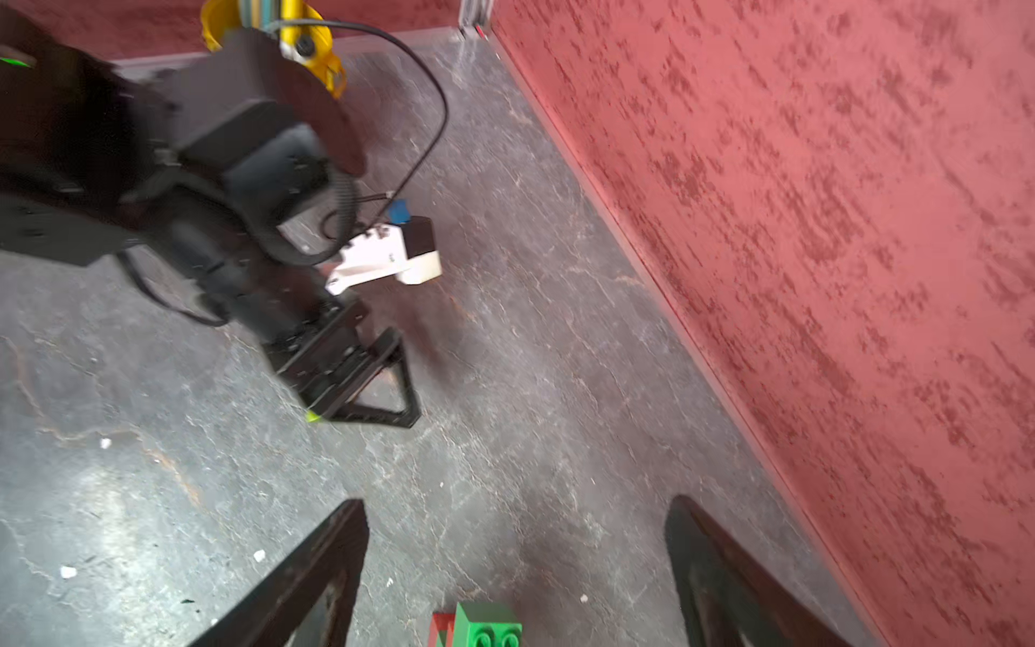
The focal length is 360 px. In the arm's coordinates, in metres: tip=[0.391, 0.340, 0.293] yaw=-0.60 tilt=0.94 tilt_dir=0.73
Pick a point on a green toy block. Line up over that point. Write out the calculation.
Green toy block: pixel (485, 625)
Going straight down, the gripper lands at: (420, 506)
Error right in the picture ≈ 0.031 m
Error up in the picture ≈ -0.054 m
Picture right, in the arm's axes = (cos(yaw), sin(yaw)) = (cos(-0.60), sin(-0.60)) = (0.825, -0.565)
Picture up, in the arm's axes = (-sin(yaw), cos(yaw)) = (0.565, 0.825)
Move = error right × picture right + error up × picture up = 0.031 × (0.825, -0.565) + (-0.054) × (0.565, 0.825) = (-0.005, -0.062) m
New position = tip + move = (0.391, 0.340) + (-0.005, -0.062) = (0.386, 0.278) m
Distance to move = √((-0.005)² + (-0.062)²) = 0.062 m
Lined up to begin with (within 0.02 m)? 0.062 ≥ 0.02, so no
